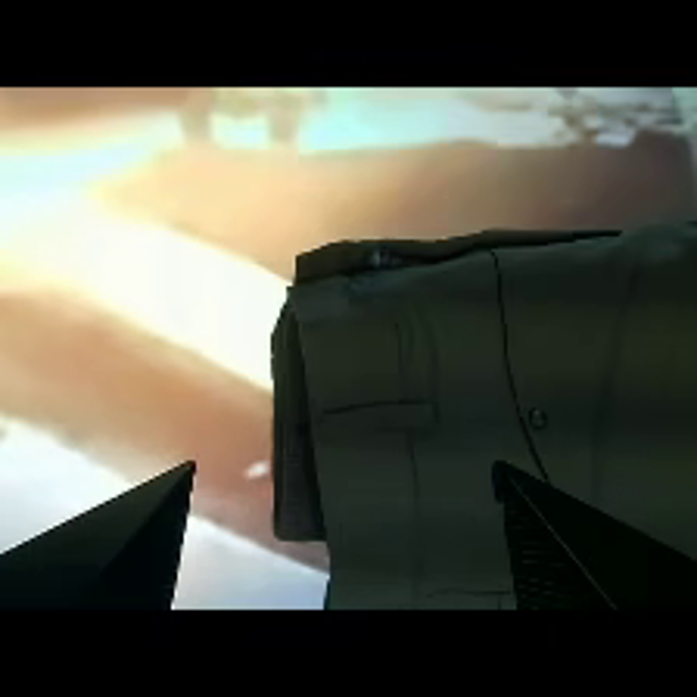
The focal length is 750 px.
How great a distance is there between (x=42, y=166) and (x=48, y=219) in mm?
22

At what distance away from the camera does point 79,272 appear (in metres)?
0.318

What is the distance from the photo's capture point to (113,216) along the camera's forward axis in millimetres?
324

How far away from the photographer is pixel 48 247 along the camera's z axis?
0.315 metres

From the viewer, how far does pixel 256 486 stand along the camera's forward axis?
31.9cm

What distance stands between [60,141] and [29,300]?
0.069 metres

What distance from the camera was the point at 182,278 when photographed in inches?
12.86

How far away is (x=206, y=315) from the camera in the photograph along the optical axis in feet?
1.063

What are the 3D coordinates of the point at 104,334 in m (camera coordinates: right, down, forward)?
(-0.093, -0.011, 0.315)

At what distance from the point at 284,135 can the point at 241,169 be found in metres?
0.025

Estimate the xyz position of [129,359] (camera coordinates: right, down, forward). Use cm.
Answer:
(-8.3, -0.1, 31.6)

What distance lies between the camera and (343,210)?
1.074ft

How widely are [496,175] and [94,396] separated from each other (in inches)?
7.91

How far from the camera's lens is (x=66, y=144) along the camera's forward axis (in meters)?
0.318

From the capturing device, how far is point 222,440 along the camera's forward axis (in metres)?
0.319

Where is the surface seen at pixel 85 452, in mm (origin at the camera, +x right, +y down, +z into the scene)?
(-100, 39, 314)

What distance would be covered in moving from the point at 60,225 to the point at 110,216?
0.83 inches

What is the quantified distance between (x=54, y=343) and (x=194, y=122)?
114 millimetres
